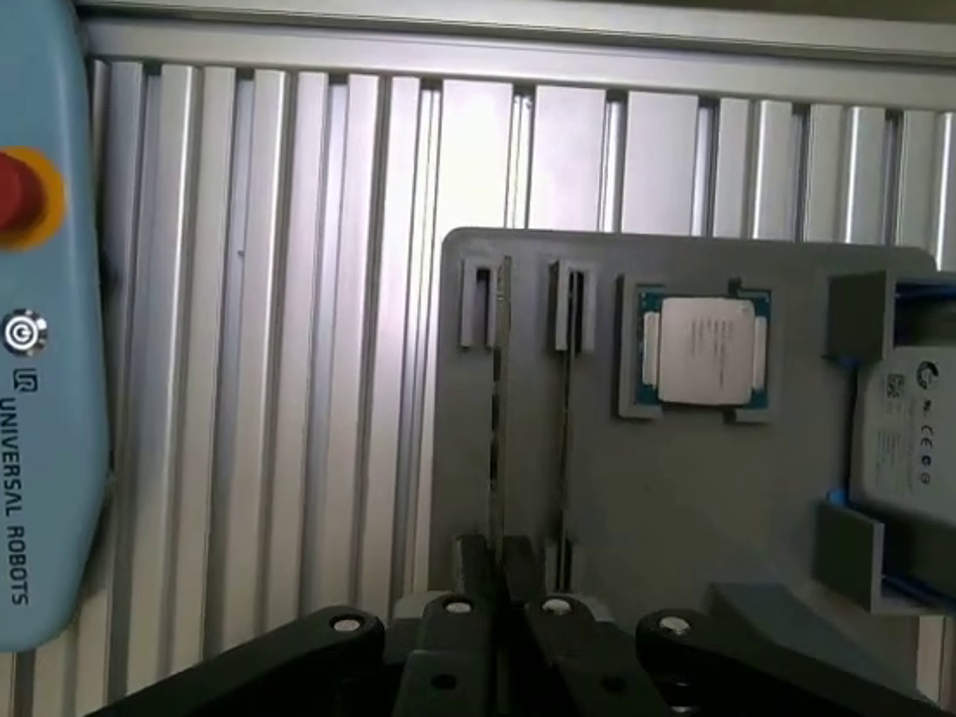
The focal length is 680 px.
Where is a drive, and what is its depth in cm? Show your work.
Position in the image: (934, 437)
Opposite edges: (922, 347), (922, 518)
Apparent span = 518 - 347 = 171 px
True span: about 6.0 cm
Distance from the camera = focal length * true span / apparent span = 680 * 6.0 / 171 = 23.9 cm
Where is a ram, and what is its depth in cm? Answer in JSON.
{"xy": [499, 442], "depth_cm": 28.1}
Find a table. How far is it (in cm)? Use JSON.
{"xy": [288, 357], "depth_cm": 29.1}
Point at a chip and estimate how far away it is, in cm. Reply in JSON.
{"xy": [707, 347], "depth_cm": 26.8}
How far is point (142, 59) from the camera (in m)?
0.293
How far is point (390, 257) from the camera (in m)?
0.292
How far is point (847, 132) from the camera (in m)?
0.292
